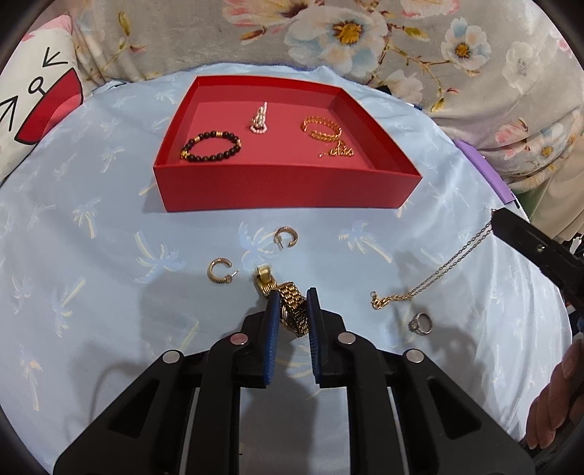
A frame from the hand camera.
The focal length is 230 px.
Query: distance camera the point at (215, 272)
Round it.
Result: 15 cm.
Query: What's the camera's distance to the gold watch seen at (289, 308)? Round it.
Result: 13 cm.
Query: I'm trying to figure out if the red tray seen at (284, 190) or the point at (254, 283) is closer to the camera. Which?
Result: The point at (254, 283).
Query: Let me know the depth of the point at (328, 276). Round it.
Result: 17 cm.
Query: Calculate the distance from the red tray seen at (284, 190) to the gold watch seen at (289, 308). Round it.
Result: 9 cm.
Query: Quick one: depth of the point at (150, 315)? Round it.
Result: 12 cm.
